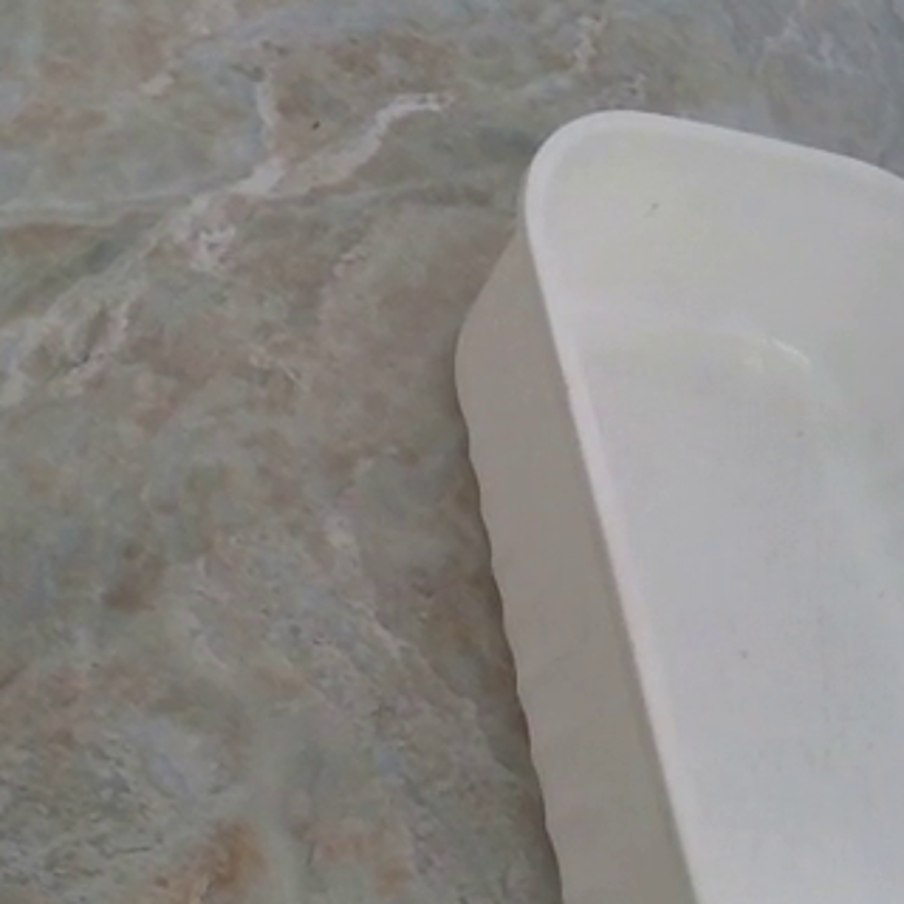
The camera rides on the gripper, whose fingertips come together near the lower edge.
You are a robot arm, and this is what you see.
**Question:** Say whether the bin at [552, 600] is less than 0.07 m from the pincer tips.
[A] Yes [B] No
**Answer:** B

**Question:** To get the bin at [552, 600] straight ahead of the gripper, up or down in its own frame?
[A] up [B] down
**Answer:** B

